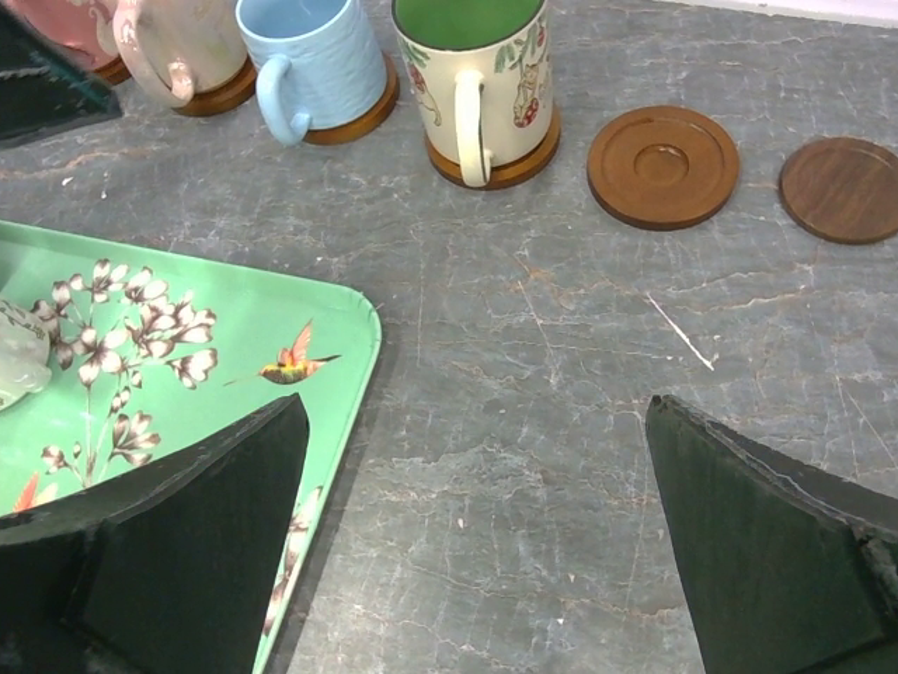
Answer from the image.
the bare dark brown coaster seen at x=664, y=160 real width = 0.11 m.
